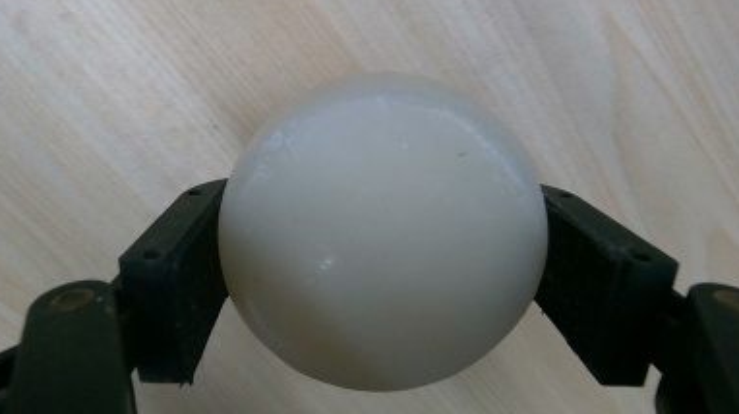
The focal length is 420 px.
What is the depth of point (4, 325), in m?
0.142
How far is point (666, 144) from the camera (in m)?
0.139
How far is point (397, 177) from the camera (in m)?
0.073
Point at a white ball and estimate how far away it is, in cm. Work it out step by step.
Position in the image: (382, 217)
Opposite edges: (268, 346), (494, 120)
Span in pixels = sqrt((494 - 268)^2 + (346 - 120)^2) = 320 px
Real span: about 6.2 cm
Distance from the camera = focal length * real span / span in pixels = 420 * 6.2 / 320 = 8.1 cm
